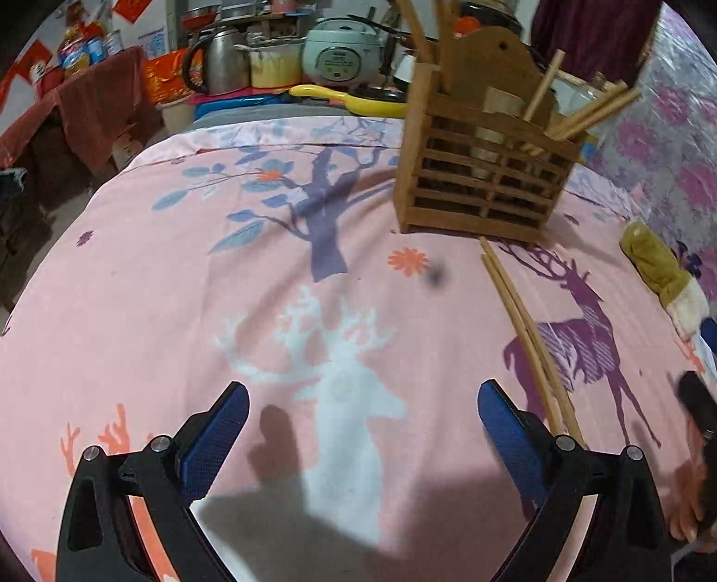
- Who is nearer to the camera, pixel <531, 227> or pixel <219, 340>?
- Pixel <219, 340>
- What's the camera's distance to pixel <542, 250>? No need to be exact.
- About 0.24 meters
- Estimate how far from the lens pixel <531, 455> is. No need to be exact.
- About 0.06 meters
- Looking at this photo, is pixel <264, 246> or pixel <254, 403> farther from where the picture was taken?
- Pixel <264, 246>
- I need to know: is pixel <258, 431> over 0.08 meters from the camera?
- Yes
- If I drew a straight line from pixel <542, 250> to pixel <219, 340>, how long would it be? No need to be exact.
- About 0.29 meters
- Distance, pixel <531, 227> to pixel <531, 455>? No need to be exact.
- About 0.23 meters
